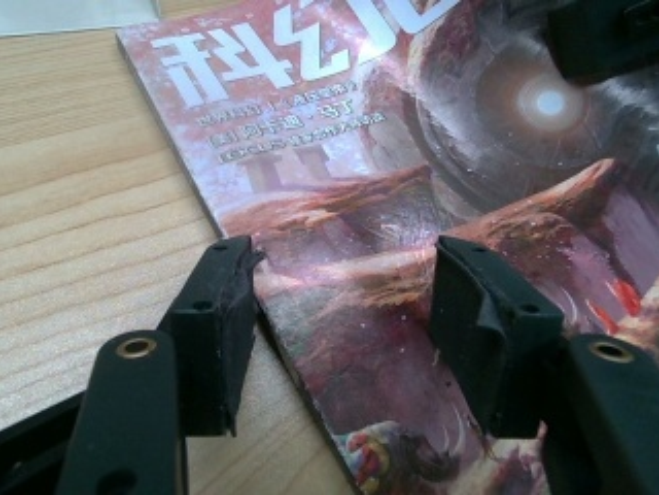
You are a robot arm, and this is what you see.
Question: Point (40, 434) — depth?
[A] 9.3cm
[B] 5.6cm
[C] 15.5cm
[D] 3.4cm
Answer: B

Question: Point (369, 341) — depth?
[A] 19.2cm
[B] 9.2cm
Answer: B

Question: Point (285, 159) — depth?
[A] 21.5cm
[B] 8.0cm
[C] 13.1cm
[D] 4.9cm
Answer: C

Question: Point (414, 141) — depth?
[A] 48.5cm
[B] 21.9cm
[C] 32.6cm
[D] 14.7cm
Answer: D

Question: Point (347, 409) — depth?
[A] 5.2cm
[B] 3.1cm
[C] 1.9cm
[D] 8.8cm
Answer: D

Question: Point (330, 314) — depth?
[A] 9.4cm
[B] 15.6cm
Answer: A

